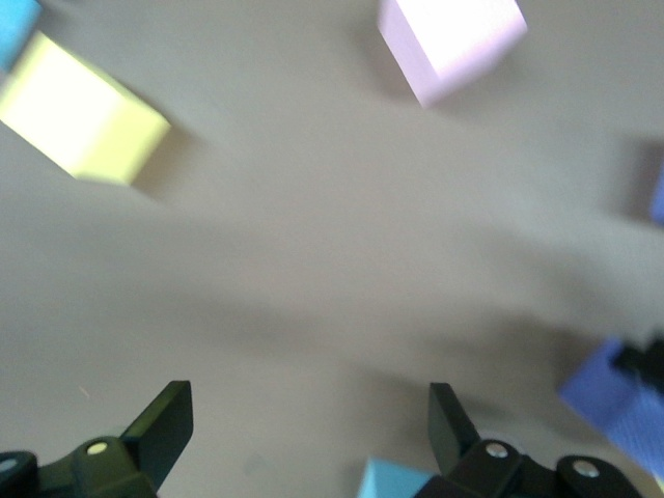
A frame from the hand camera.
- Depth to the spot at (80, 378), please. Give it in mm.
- Close to 331mm.
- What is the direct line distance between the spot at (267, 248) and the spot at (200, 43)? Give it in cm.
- They're about 16.4cm apart.
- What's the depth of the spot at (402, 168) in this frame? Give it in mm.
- The spot at (402, 168) sits about 302mm away.
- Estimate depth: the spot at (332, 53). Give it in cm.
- Maybe 29.8cm.
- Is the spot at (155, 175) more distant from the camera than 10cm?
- Yes
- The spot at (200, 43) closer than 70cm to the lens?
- Yes
